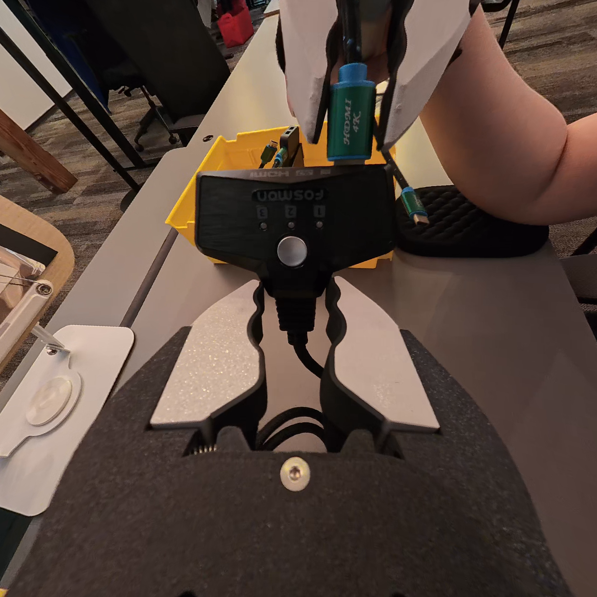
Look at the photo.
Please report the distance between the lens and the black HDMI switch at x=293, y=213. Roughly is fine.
11 cm
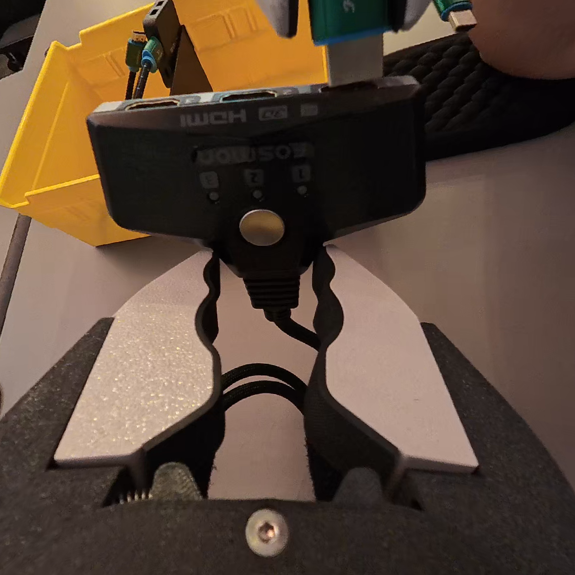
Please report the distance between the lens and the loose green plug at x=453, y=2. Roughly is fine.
15 cm
